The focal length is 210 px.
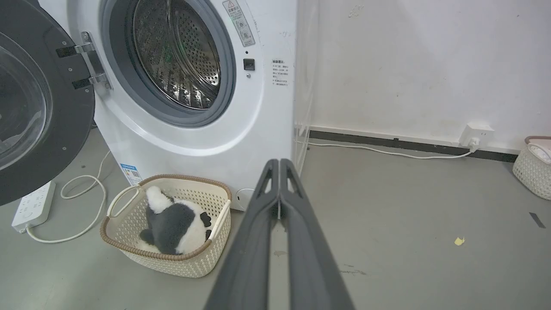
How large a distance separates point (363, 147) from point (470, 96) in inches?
17.31

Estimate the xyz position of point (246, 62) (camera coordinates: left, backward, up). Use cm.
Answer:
(5.5, -41.8, 17.8)

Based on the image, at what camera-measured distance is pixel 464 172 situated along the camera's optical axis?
83.7cm

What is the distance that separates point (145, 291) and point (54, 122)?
1.519ft

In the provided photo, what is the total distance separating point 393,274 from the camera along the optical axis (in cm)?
54.1

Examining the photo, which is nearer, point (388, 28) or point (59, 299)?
point (59, 299)

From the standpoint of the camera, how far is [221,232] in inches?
20.59

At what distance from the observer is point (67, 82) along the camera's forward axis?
46.8cm

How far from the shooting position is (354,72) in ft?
2.774

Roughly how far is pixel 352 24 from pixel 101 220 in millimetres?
1117

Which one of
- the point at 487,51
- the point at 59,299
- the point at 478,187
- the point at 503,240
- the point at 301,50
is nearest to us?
the point at 301,50

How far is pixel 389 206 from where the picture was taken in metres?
0.719

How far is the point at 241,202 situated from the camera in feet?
2.132

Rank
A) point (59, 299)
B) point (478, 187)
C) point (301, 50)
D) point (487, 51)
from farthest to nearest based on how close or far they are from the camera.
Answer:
point (478, 187) → point (487, 51) → point (59, 299) → point (301, 50)

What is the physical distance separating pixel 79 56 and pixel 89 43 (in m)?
0.040

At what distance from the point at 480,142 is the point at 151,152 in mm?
1234

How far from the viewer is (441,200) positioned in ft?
2.389

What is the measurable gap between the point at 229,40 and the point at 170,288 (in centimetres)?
60.4

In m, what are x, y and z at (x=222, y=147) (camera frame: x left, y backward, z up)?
(0.135, -0.552, 0.012)

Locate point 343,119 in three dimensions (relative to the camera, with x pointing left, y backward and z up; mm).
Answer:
(-320, -969, 149)

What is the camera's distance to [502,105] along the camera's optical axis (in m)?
0.772

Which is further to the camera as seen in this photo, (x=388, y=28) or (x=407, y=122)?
(x=407, y=122)
